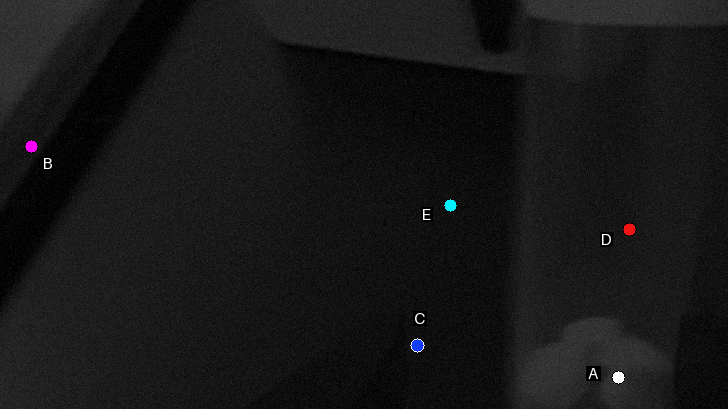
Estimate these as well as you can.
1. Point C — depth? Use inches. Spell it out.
Twelve inches
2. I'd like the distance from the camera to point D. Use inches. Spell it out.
Four inches
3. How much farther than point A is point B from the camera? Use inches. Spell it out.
Twelve inches
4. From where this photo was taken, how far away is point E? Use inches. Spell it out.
Thirteen inches
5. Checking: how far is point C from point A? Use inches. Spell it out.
Eight inches
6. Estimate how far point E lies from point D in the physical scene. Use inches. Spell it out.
Nine inches
